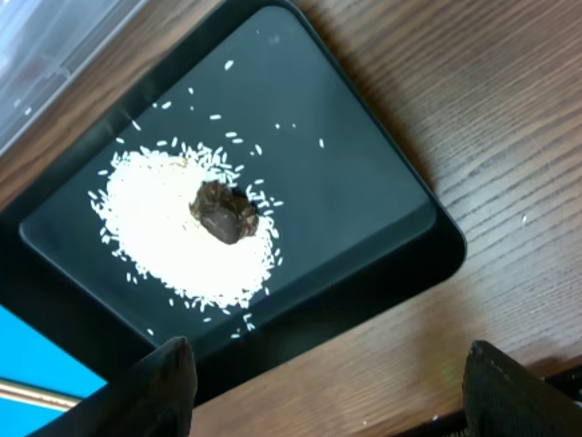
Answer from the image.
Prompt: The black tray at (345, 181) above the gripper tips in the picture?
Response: Yes.

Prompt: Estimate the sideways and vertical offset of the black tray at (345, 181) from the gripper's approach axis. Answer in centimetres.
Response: Move 1.0 centimetres right and 2.7 centimetres down.

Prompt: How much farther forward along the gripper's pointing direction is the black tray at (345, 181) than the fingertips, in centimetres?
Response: Around 17.8 centimetres forward.

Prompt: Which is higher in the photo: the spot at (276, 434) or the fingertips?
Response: In the photo, the fingertips appear higher than the spot at (276, 434).

